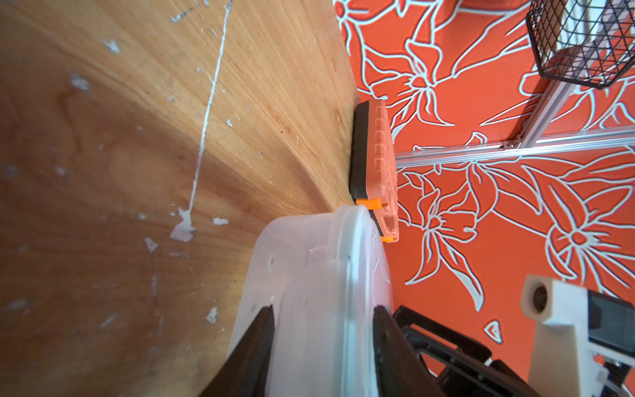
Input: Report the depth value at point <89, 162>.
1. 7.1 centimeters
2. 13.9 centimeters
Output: 1
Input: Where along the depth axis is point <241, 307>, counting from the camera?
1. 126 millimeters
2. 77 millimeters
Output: 1
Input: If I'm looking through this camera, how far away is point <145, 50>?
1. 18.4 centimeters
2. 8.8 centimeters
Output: 2
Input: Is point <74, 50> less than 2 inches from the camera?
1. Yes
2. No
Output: 2
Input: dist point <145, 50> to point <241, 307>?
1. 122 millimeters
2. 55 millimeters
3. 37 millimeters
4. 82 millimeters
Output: 1
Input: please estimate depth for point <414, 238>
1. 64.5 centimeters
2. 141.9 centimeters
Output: 1
